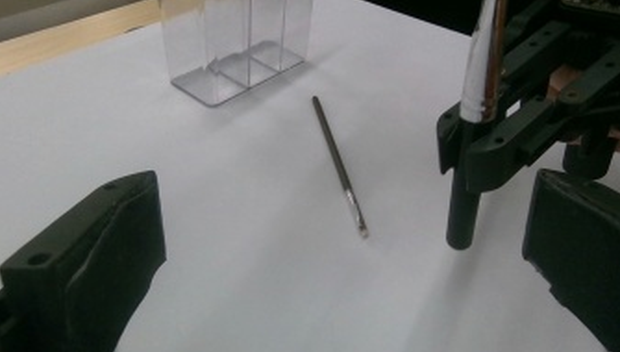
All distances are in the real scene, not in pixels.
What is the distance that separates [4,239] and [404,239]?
0.762 ft

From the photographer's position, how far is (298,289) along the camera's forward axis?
22.2 centimetres

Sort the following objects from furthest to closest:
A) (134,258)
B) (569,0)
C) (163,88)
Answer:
(163,88) > (569,0) > (134,258)

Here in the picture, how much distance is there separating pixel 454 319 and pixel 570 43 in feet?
0.492

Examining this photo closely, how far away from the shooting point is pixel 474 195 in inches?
6.60

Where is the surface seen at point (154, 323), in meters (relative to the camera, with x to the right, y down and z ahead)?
(-0.077, 0.073, 0.199)

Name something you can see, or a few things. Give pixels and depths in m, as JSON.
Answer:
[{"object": "thin pen refill", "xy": [339, 165], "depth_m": 0.291}, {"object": "table", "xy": [411, 136], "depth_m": 0.334}]

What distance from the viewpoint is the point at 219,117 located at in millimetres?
320

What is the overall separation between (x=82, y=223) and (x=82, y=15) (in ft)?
5.519

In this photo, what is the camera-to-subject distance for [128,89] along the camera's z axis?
33.1cm

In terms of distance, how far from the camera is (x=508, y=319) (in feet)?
0.738

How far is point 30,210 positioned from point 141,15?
0.317 metres

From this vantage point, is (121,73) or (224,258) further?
(121,73)

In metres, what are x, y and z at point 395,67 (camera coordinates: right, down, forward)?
(0.087, -0.112, 0.412)

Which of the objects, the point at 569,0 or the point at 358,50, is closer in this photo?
the point at 569,0

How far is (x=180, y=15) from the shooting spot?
0.288 m

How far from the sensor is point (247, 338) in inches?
7.87

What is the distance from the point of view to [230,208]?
0.842 ft
